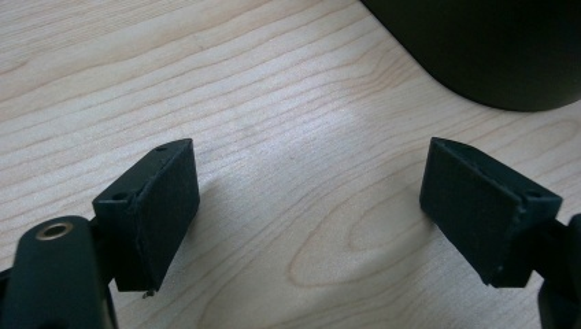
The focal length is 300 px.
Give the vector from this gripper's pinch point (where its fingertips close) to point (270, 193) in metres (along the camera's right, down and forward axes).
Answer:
(-0.017, 0.008, -0.009)

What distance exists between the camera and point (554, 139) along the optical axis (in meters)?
0.112

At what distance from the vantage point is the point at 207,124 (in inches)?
4.48

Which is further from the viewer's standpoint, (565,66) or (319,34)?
(319,34)

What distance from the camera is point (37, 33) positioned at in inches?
5.26

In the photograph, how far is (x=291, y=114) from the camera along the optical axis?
0.116 meters

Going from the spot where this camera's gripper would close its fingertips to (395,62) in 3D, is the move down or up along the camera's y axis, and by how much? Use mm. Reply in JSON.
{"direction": "up", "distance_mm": 46}

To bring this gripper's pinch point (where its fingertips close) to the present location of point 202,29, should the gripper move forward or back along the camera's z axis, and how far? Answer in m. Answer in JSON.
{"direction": "forward", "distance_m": 0.023}

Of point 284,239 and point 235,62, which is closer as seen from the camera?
point 284,239

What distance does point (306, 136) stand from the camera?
0.366 feet

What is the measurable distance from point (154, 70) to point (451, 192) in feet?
0.393

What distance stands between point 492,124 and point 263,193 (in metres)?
0.092

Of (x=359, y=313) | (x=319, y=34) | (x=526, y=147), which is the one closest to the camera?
(x=359, y=313)

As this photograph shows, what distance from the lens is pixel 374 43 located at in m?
0.131

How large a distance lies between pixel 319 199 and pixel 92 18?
0.444ft

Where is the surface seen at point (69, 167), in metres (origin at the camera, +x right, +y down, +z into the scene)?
(-0.080, 0.001, 0.106)

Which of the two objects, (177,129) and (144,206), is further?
(177,129)

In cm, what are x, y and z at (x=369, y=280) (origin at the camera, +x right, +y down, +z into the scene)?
(2.4, 3.5, 9.1)

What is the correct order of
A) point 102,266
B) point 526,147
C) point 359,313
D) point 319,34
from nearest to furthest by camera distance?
point 102,266
point 359,313
point 526,147
point 319,34

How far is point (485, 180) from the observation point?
66 mm

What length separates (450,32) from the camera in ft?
0.347

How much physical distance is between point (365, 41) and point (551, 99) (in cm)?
7.4

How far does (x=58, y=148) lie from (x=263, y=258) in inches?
3.42

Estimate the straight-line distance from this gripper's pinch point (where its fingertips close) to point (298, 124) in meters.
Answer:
0.019

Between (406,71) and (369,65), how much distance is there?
0.62 inches

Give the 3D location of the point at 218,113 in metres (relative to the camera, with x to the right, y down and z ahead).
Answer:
(-0.028, -0.020, 0.116)

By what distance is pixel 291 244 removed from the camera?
95mm
